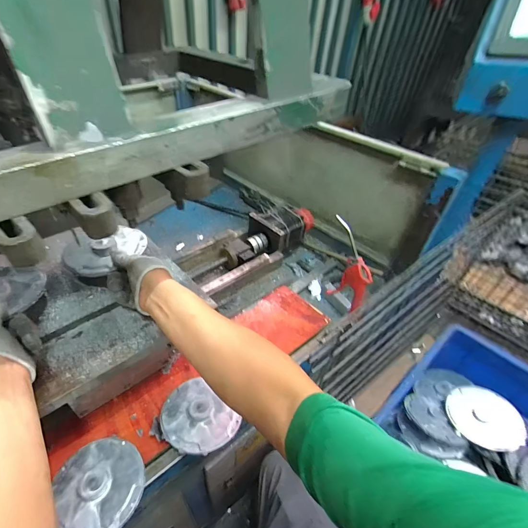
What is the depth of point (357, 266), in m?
0.611
